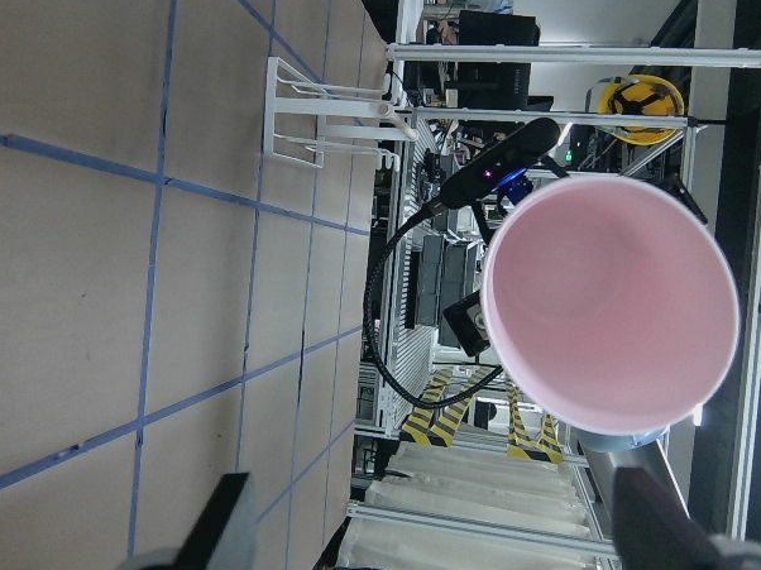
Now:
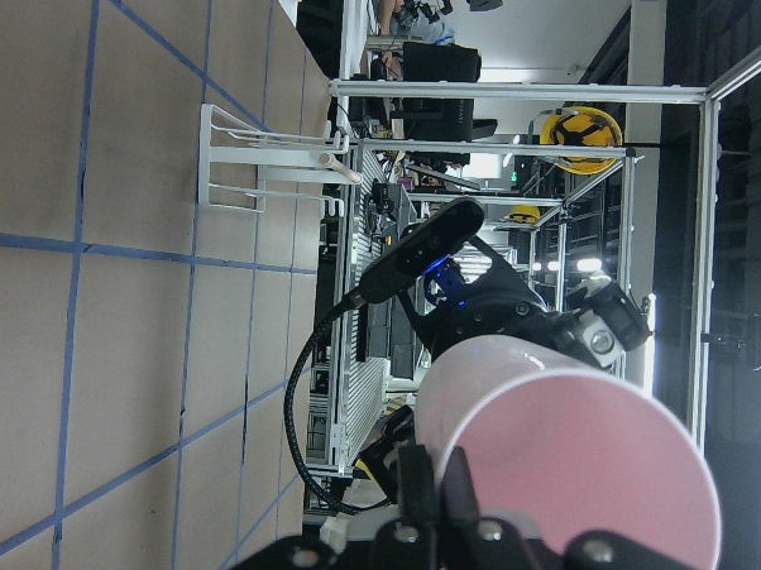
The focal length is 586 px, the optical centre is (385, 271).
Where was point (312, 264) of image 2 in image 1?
[366, 226]
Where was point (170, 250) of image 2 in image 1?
[238, 194]
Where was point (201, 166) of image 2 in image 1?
[267, 116]
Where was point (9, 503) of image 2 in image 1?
[101, 403]
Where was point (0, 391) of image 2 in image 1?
[95, 300]
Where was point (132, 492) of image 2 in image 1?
[201, 413]
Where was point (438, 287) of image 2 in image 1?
moved
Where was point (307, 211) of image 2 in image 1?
[363, 171]
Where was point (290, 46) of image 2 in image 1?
[350, 7]
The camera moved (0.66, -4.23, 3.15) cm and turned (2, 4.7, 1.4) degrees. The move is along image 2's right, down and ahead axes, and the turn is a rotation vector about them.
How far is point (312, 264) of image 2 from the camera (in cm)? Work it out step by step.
In image 1: (366, 226)
Lens distortion: small
With the camera's turn undone = (366, 226) rotated by (-2, -4.7, -1.4) degrees = (317, 247)
Shift in y = 247 - 264 = -17 px
Pixels from centre = 247 - 271 = -24 px
Depth = (focal length · move down - pixels from centre · move ahead) / shift = (586 · (-4.23) - (-24) · 3.15) / (-17) = (-2478.78 - (-75.6)) / (-17) = -2403.18 / (-17) = 141.4 cm
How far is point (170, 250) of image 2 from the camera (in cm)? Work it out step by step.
In image 1: (238, 194)
Lens distortion: small
With the camera's turn undone = (238, 194) rotated by (-2, -4.7, -1.4) degrees = (185, 217)
Shift in y = 217 - 250 = -33 px
Pixels from centre = 217 - 271 = -54 px
Depth = (focal length · move down - pixels from centre · move ahead) / shift = (586 · (-4.23) - (-54) · 3.15) / (-33) = (-2478.78 - (-170.1)) / (-33) = -2308.68 / (-33) = 70.0 cm
